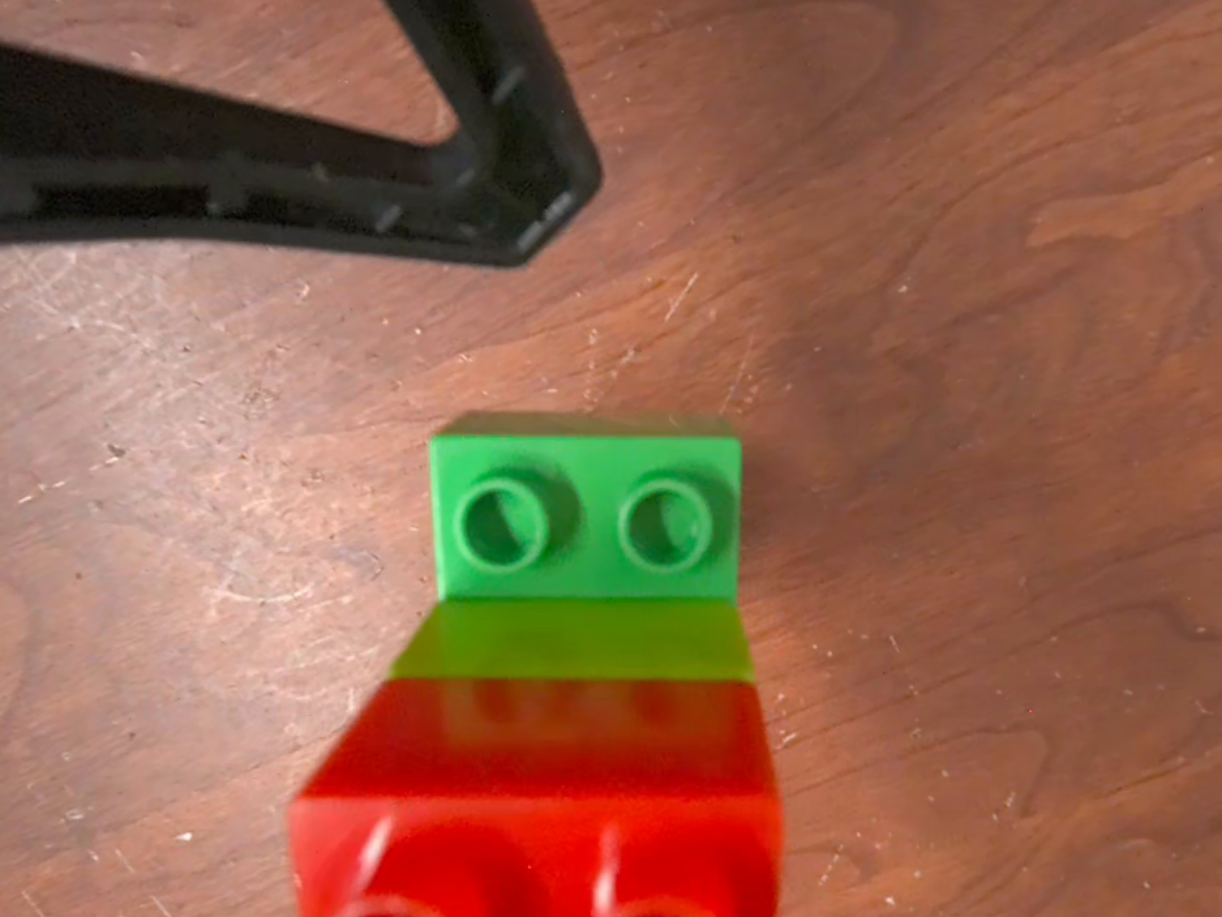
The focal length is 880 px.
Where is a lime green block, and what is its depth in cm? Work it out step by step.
Pixel: (581, 508)
Opposite edges: (433, 505), (738, 511)
Apparent span = sqrt((738 - 433)**2 + (511 - 505)**2) = 305 px
Actual span ~ 2.9 cm
Distance = focal length * actual span / apparent span = 880 * 2.9 / 305 = 8.4 cm
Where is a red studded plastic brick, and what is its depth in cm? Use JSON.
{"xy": [528, 834], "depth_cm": 5.5}
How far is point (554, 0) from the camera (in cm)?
15.9
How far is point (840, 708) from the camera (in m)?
0.201
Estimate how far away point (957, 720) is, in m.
0.203
